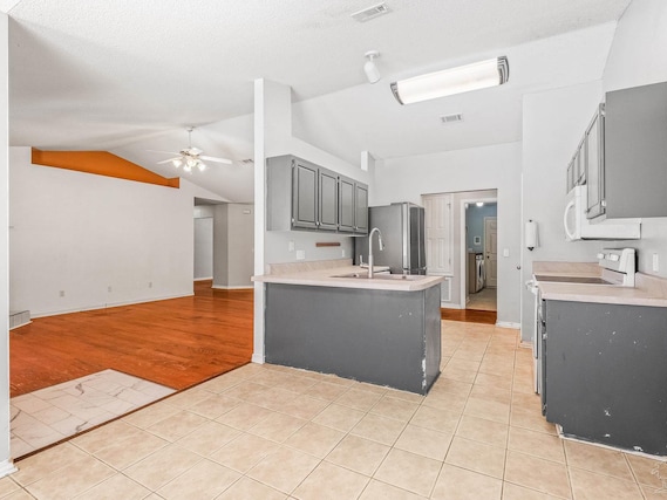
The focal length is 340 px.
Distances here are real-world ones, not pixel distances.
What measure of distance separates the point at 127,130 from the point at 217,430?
4988mm

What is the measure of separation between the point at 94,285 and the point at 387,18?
22.3 feet

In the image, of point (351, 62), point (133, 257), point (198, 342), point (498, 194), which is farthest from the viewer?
point (133, 257)

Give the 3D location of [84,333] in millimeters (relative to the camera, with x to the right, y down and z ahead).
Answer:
(-3406, 1143, 4746)

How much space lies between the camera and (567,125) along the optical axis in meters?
3.81

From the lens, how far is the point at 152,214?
753 centimetres

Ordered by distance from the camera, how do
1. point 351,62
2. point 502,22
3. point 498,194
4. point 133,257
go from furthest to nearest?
1. point 133,257
2. point 498,194
3. point 351,62
4. point 502,22

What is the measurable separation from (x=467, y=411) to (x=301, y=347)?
1.52m

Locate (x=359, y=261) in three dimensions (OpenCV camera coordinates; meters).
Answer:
(0.41, 0.18, 5.31)

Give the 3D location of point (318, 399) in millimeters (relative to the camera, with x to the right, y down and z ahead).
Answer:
(-114, 1152, 2604)

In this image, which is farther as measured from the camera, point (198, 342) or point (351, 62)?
point (198, 342)

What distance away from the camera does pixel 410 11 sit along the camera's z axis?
8.20 feet

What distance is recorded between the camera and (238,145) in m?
5.93

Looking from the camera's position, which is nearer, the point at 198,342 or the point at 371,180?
the point at 198,342

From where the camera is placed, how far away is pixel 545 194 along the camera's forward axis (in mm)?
3937

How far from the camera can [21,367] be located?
11.2 feet

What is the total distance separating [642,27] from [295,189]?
2894 mm

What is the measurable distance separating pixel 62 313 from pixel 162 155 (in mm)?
3354

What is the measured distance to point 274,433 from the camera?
213cm

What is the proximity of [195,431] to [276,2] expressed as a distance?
9.52ft

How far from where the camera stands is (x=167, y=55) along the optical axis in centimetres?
299

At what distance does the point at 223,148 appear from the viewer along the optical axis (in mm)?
6225

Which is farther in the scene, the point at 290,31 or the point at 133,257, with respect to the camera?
the point at 133,257
